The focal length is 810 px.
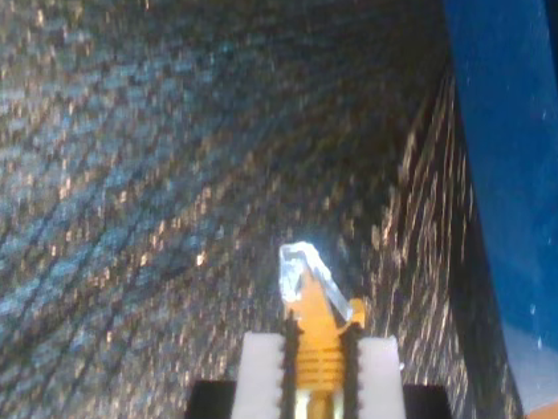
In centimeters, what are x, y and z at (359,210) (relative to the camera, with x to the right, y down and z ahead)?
(3.2, 0.0, 31.9)

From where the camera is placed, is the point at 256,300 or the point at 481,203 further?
the point at 481,203

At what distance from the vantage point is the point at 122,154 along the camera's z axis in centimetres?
28.6

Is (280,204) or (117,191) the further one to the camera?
(280,204)

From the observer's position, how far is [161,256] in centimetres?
29.2

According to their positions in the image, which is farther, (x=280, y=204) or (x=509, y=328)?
(x=509, y=328)

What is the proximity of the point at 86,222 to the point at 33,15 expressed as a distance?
71 mm

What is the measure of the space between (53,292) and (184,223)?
0.05 metres

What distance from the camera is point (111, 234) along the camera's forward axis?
11.25 inches

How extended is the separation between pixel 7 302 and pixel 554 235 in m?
0.26

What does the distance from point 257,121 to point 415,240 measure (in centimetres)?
8.2

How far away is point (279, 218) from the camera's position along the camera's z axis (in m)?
0.31

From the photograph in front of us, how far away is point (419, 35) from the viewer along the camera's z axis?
1.087 ft

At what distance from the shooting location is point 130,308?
0.29m

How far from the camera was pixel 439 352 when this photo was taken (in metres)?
0.33

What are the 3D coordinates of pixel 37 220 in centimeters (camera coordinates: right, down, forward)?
(-8.0, 0.4, 27.7)

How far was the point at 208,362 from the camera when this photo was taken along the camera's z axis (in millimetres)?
296

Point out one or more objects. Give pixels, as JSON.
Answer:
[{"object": "yellow cable", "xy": [318, 361]}]
